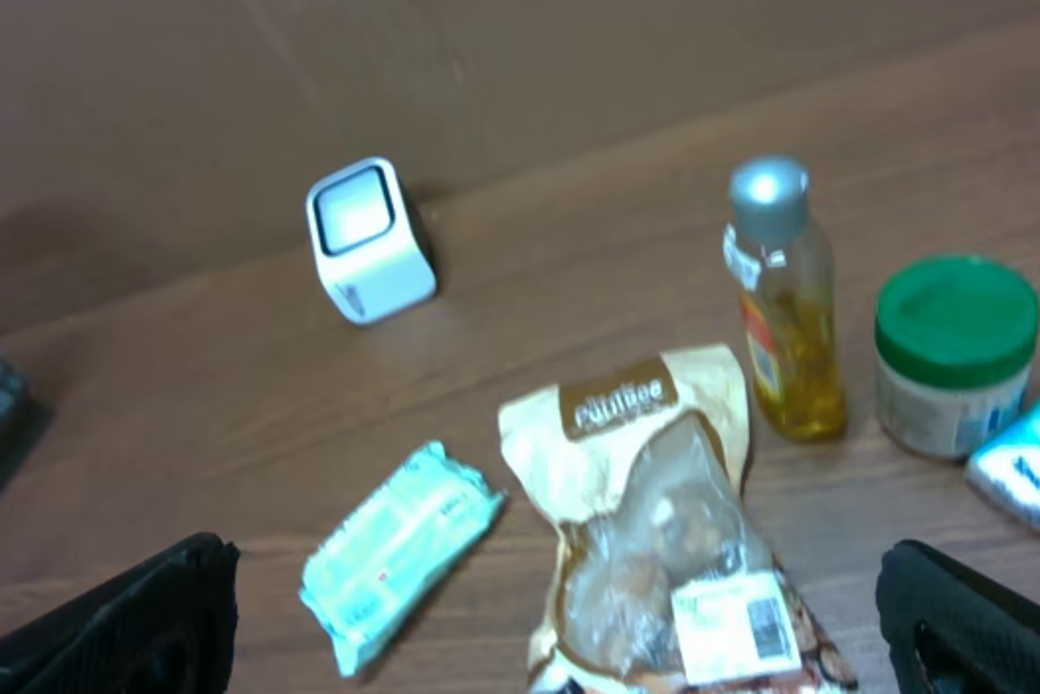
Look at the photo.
Q1. What would a ruler say the green-lidded jar near 959,305 is, lengthwise?
(a) 9.7cm
(b) 20.8cm
A1. a

Q2. Give me the range from the camera to the teal wipes packet near 418,522.
(a) 23.2cm
(b) 38.6cm
A2. b

Q3. please estimate depth for the green-lidded jar near 959,305
(a) 43.7cm
(b) 66.9cm
(c) 102.4cm
(d) 28.6cm
A3. d

